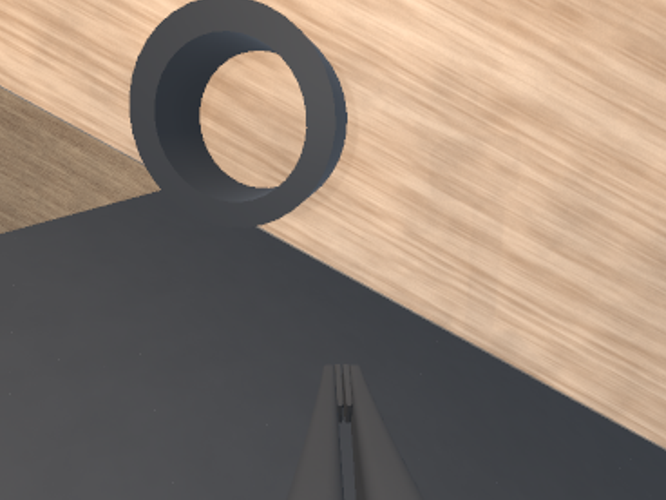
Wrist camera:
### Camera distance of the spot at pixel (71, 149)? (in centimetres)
115cm.

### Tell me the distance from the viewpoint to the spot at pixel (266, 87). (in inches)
9in.

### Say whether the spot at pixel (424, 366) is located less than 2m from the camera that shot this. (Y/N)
Y.

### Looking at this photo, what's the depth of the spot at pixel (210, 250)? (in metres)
0.83m.

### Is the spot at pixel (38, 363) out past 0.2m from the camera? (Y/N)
Y.

